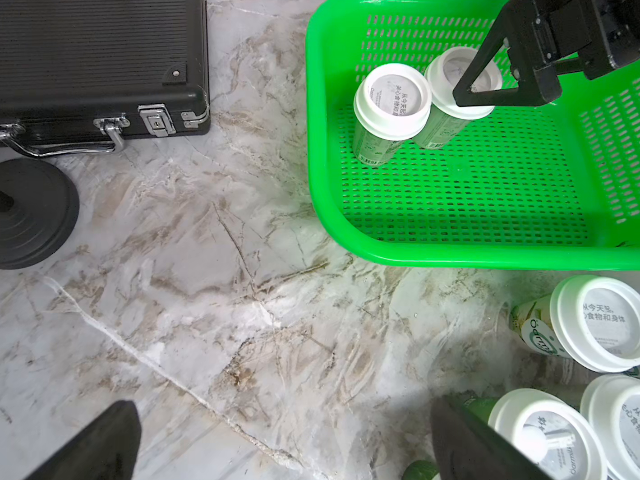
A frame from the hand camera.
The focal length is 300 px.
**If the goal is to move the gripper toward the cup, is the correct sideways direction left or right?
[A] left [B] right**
B

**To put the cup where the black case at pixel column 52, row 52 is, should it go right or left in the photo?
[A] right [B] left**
B

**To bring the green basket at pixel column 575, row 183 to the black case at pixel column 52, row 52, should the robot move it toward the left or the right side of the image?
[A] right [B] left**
B

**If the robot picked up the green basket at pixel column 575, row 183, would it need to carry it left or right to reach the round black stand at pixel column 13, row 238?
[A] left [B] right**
A

